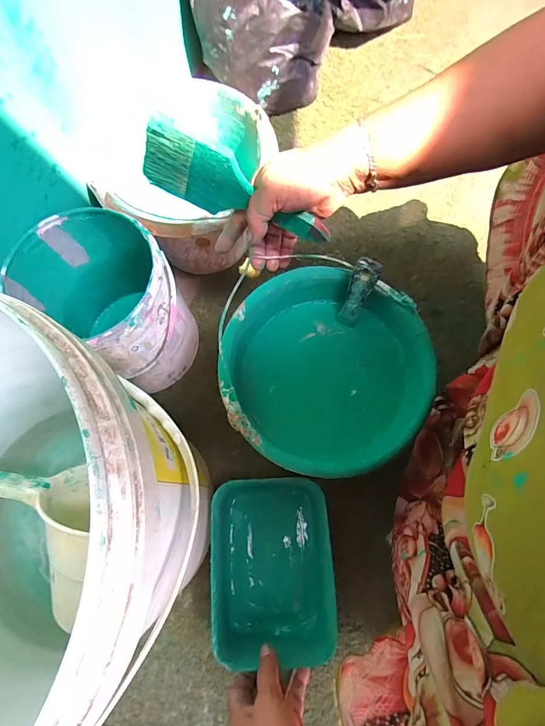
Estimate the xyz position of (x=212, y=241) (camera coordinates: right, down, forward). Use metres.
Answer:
(-0.086, -0.173, 0.546)

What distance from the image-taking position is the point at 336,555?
0.489m

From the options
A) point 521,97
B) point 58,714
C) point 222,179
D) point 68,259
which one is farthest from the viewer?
point 68,259

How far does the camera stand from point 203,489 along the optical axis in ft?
1.517

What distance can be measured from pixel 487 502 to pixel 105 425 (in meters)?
0.211

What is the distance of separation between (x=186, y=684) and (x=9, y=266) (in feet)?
1.837

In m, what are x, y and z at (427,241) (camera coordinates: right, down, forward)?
(0.275, -0.211, 0.663)

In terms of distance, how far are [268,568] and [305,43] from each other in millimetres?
878

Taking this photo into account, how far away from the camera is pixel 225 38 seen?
2.218ft

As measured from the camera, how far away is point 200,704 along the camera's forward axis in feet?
1.437

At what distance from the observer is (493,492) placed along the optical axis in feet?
0.639

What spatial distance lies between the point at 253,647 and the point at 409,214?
2.335 ft

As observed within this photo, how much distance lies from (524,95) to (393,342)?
0.830ft

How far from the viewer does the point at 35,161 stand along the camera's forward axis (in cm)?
46.3

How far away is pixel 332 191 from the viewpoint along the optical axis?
0.350 m

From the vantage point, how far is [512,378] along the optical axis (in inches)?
9.18

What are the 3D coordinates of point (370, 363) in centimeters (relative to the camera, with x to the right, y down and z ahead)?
(12.5, 0.2, 46.8)

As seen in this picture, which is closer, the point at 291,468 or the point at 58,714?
the point at 58,714

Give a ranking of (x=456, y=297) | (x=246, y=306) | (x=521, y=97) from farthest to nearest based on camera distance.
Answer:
(x=456, y=297), (x=246, y=306), (x=521, y=97)

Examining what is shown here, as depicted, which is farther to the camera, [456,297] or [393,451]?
[456,297]

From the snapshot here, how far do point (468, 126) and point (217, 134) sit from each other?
1.426 ft

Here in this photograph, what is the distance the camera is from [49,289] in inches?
19.99

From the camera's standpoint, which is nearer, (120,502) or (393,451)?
(120,502)
